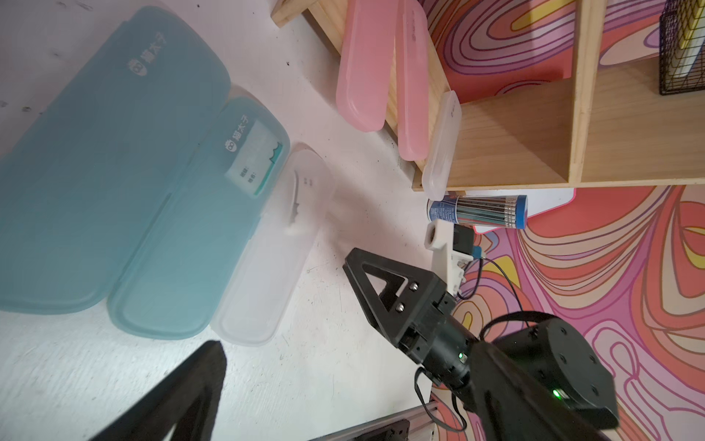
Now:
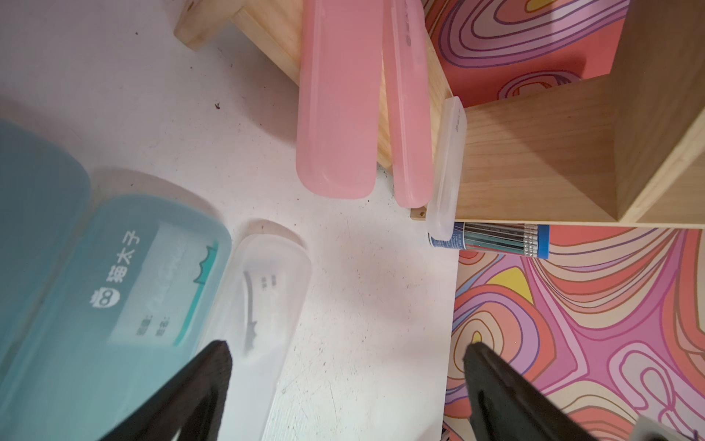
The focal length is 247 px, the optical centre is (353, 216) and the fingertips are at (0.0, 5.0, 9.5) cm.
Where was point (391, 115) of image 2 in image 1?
[398, 87]
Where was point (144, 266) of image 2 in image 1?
[247, 137]
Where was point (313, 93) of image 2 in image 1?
[350, 53]
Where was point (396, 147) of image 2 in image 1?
[401, 110]
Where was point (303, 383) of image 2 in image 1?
[321, 274]
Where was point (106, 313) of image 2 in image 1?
[229, 154]
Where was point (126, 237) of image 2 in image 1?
[242, 118]
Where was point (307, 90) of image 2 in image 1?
[346, 52]
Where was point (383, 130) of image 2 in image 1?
[392, 97]
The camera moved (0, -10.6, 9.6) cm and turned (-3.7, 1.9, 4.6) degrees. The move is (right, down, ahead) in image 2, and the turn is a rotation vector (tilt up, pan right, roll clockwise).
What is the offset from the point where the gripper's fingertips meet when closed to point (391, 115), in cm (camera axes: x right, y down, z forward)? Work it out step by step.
In image 1: (398, 87)
Lens distortion: small, but non-square pixels can throw off triangulation
Depth by eye ≈ 25.7 cm
Right of the camera ≈ 3.9 cm
Down from the camera ≈ -9.8 cm
Offset = (right, down, depth) - fingertips = (3.9, -9.8, 25.7) - (0.0, 5.0, 9.5) = (3.9, -14.8, 16.2) cm
Between the fingers? no
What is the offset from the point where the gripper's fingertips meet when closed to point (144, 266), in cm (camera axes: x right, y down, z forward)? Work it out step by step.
In image 1: (247, 137)
Lens distortion: small, but non-square pixels can throw off triangulation
Depth by eye ≈ 14.0 cm
Right of the camera ≈ -12.0 cm
Down from the camera ≈ 2.7 cm
Offset = (right, down, depth) - fingertips = (-12.0, 2.7, 14.0) - (0.0, 5.0, 9.5) = (-12.0, -2.3, 4.5) cm
Between the fingers? no
